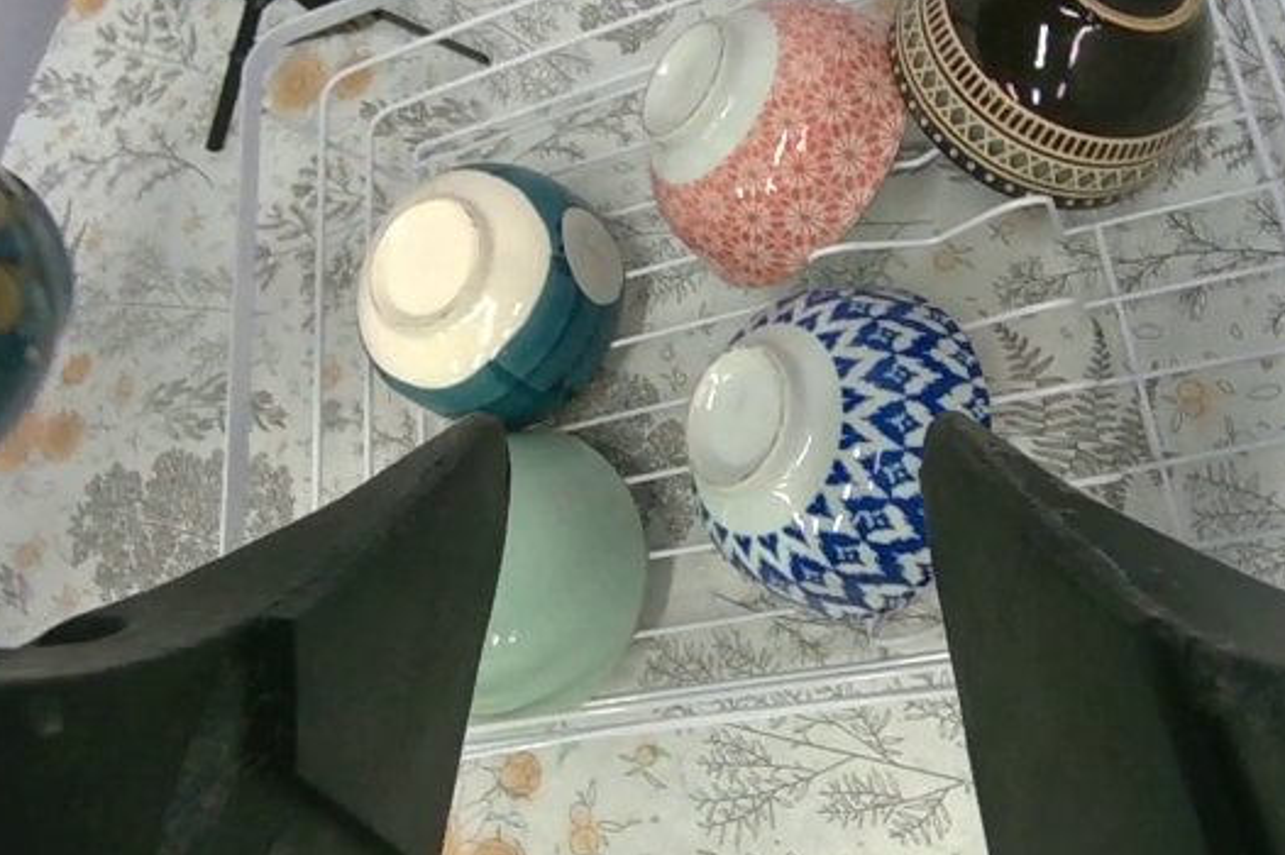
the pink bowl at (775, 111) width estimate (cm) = 9.2
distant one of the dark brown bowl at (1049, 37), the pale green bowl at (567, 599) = pale green bowl
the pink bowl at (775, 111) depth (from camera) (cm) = 35.6
